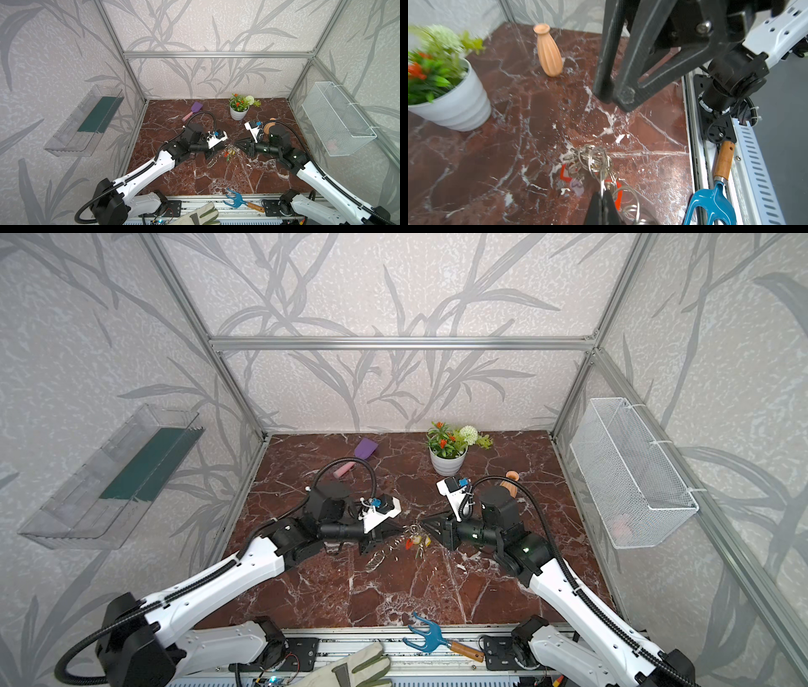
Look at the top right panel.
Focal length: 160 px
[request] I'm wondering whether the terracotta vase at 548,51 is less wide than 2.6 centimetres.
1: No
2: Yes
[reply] 1
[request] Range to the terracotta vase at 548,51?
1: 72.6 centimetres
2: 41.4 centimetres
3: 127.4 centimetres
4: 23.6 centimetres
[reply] 2
